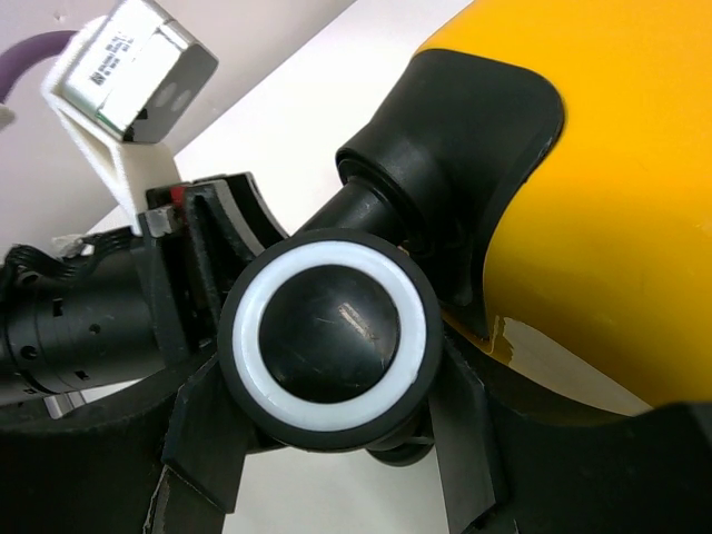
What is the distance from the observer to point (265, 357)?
10.4 cm

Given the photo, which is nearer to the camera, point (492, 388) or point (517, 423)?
point (517, 423)

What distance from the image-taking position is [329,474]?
0.291 m

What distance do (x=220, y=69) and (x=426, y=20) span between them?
0.990 ft

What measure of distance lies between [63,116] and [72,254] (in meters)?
0.055

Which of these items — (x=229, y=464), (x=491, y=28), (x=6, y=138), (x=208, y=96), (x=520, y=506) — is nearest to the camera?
(x=520, y=506)

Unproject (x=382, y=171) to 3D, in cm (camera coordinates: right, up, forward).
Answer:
(0.8, 3.1, 14.0)

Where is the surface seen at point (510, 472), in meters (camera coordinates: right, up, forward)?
(0.022, -0.030, 0.064)

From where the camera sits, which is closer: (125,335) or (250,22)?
(125,335)

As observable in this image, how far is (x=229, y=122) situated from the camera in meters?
0.601

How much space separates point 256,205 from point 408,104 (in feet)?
0.284

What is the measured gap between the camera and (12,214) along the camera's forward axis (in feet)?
1.817

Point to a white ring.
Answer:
(329, 335)

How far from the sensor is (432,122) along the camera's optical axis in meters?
0.141

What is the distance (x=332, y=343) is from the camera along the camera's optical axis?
0.104m

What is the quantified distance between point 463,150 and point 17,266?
0.170 m

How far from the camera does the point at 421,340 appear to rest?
102 mm

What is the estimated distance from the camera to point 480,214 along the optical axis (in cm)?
13.4
